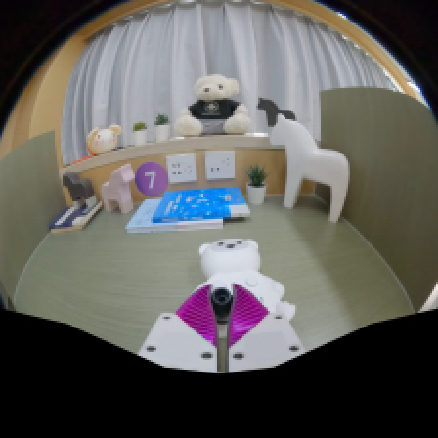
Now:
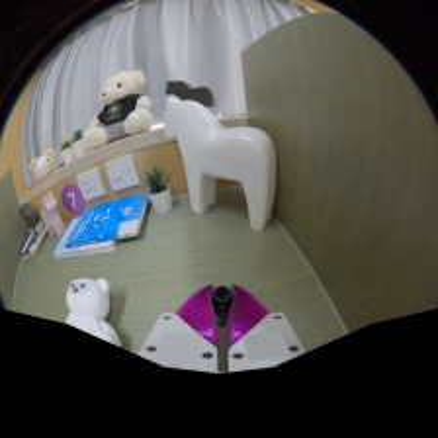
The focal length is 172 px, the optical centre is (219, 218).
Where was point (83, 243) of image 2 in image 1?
[182, 218]
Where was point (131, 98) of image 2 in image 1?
[229, 102]
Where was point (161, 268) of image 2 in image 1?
[280, 241]
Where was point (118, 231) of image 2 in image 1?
[230, 211]
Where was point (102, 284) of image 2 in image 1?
[254, 244]
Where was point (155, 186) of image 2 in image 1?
[257, 181]
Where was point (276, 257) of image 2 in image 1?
[350, 238]
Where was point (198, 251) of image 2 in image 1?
[302, 231]
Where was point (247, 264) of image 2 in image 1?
[336, 241]
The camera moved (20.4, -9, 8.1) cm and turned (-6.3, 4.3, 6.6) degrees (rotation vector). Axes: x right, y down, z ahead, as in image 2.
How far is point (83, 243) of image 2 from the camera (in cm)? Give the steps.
In image 1: (182, 218)
Lens distortion: too large to triangulate
Depth by eye ~ 30.3 cm
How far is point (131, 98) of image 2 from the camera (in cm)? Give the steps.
In image 1: (229, 102)
Lens distortion: too large to triangulate
Depth by eye ~ 34.7 cm
